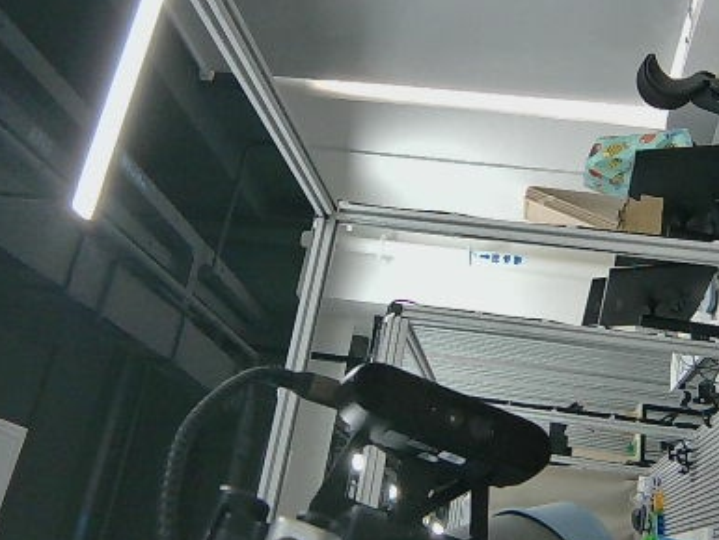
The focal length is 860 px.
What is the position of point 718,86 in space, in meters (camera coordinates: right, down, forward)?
(1.114, -0.570, 2.550)

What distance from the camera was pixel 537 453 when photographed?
1.140ft

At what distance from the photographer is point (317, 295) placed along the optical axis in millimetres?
1434

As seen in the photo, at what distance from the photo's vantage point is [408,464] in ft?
1.188

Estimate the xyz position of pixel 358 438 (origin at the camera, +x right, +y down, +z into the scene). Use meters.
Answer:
(0.000, 0.069, 0.362)

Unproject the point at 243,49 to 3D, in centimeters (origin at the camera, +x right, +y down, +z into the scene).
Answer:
(-13.4, -25.6, 100.1)

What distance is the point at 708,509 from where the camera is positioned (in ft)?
8.572

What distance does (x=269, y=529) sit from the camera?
0.277 metres

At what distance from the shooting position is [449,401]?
13.61 inches

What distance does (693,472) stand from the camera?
2922mm

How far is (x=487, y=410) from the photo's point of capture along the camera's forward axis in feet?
1.142

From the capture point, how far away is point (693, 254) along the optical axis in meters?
1.364
